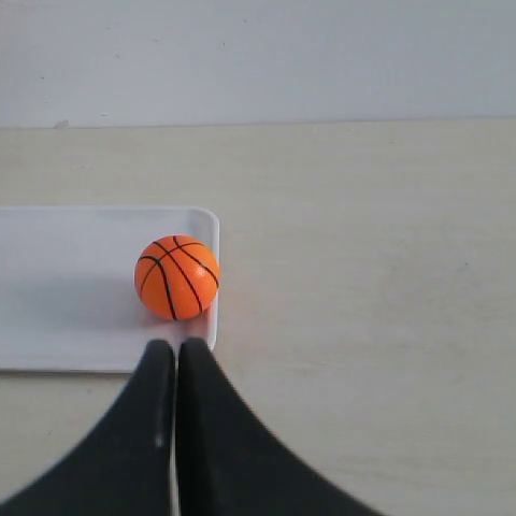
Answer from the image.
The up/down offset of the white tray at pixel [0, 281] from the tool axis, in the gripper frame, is 4.6 inches down.
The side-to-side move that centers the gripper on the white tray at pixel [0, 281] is 5.7 inches left.
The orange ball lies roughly 9.0 inches from the fingertips.
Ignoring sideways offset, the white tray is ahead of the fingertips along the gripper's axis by 11.7 inches.
